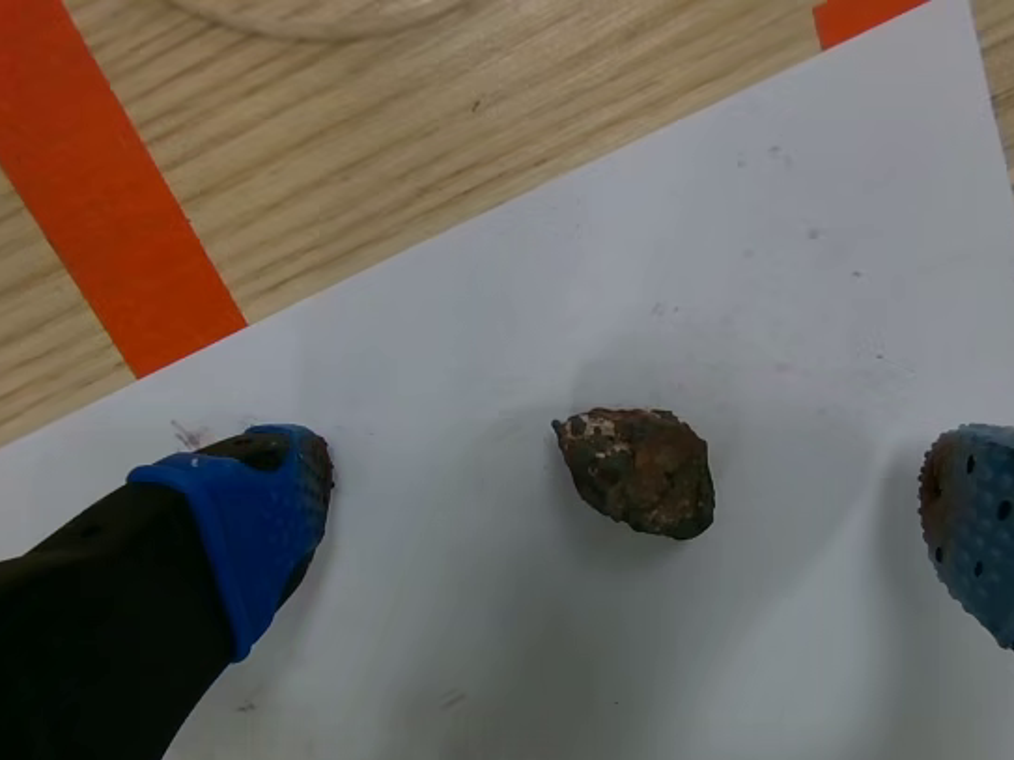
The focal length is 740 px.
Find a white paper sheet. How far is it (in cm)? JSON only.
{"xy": [521, 747], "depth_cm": 14.0}
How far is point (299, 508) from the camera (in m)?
0.103
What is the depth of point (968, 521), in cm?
9.9
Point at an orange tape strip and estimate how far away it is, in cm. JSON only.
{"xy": [94, 185], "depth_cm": 10.7}
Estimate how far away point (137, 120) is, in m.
0.105
